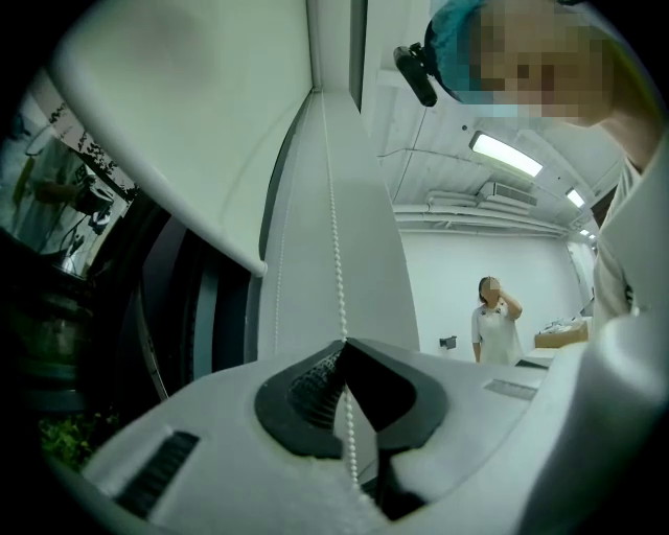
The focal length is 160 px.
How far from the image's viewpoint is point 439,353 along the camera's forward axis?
4.665 ft

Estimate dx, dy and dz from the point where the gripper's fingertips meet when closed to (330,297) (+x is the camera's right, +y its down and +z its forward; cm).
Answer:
(-1.7, -0.9, 10.8)

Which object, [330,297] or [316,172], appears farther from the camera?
[316,172]

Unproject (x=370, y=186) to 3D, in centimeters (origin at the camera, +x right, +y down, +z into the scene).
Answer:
(6.7, -16.1, 29.4)

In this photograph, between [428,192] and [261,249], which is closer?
[261,249]

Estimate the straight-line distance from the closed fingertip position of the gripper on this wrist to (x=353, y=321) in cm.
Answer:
9.7

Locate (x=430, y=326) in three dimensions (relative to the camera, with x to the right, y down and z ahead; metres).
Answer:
(1.032, 0.676, 1.546)

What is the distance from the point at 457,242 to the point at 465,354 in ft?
4.864

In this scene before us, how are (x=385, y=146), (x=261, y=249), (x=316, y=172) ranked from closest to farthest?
(x=261, y=249) < (x=316, y=172) < (x=385, y=146)

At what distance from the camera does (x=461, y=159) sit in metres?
1.251

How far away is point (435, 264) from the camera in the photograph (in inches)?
71.36

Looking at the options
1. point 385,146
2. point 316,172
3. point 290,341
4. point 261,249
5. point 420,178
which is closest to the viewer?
point 290,341

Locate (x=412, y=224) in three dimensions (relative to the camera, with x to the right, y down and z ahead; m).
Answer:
(0.990, -0.557, 1.935)

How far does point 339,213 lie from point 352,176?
0.354ft

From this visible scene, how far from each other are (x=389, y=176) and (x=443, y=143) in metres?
0.665

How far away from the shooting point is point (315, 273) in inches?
9.16

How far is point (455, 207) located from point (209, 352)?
226.8 centimetres

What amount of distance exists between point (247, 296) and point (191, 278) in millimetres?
72

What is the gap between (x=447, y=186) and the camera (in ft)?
5.347

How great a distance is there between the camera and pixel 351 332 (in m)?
0.199

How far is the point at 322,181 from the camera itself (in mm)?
297

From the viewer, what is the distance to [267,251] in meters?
0.247

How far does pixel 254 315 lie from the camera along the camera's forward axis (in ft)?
0.634

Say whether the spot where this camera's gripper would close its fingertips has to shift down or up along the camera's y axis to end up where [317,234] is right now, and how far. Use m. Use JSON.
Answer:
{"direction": "up", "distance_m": 0.106}

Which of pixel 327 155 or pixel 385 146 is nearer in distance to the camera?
pixel 327 155

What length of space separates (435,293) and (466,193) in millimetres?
1447

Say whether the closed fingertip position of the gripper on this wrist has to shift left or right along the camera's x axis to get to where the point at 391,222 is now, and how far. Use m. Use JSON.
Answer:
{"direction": "right", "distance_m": 0.086}
